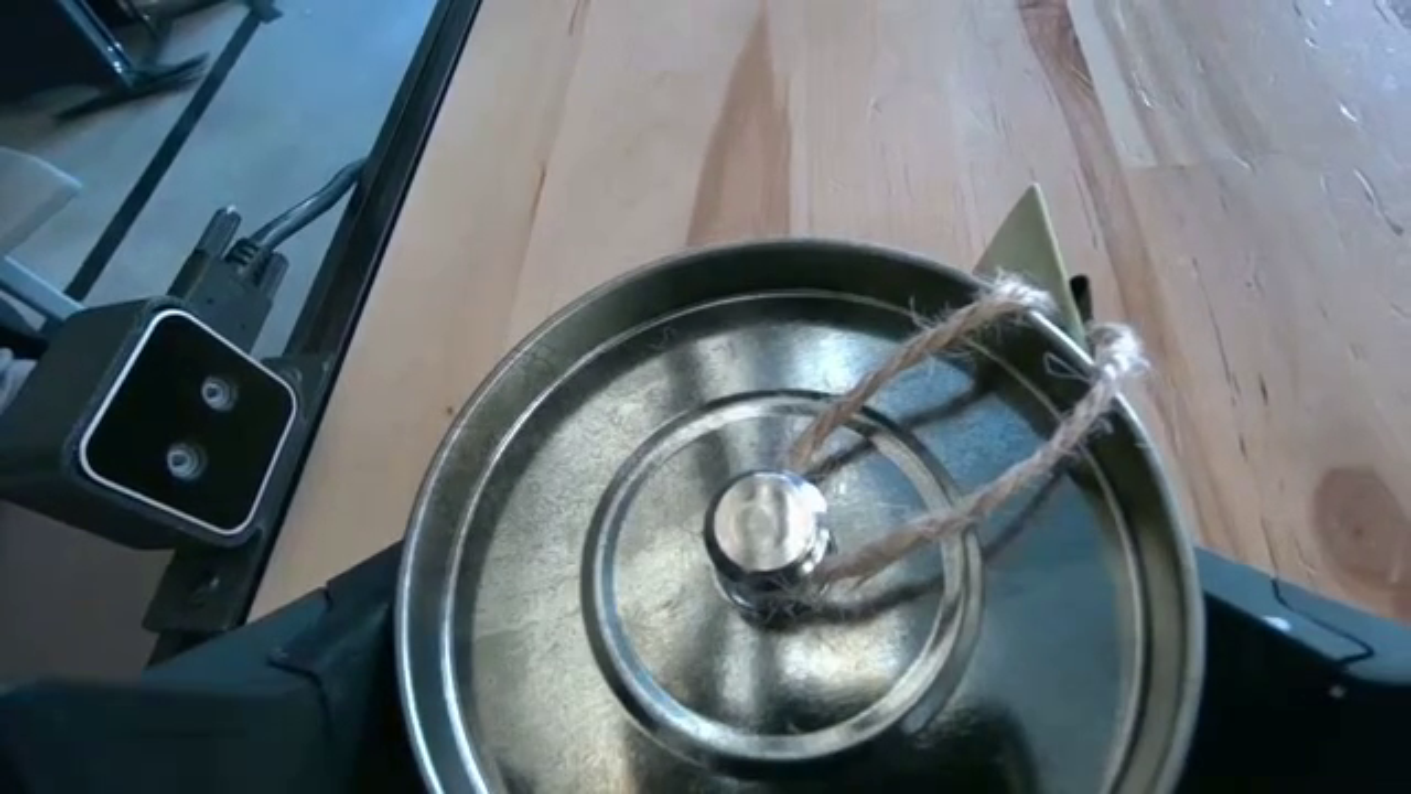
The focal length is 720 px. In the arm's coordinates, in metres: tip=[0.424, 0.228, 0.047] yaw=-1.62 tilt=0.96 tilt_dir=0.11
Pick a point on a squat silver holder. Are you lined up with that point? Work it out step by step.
Squat silver holder: pixel (770, 530)
Spot straight below the gripper: (788, 519)
Error right in the picture ~ 0.003 m
Error up in the picture ~ -0.017 m
Picture right, in the arm's axes = (cos(yaw), sin(yaw)) = (cos(-1.62), sin(-1.62)) = (-0.049, -0.999)
Picture up, in the arm's axes = (-sin(yaw), cos(yaw)) = (0.999, -0.049)
Move = error right * picture right + error up * picture up = 0.003 * (-0.049, -0.999) + (-0.017) * (0.999, -0.049) = (-0.017, -0.002) m
Target = tip + move = (0.424, 0.228) + (-0.017, -0.002) = (0.407, 0.226) m
Length of the move = sqrt((-0.017)**2 + (-0.002)**2) = 0.017 m
Lined up (within 0.02 m)? 0.017 < 0.02, so yes
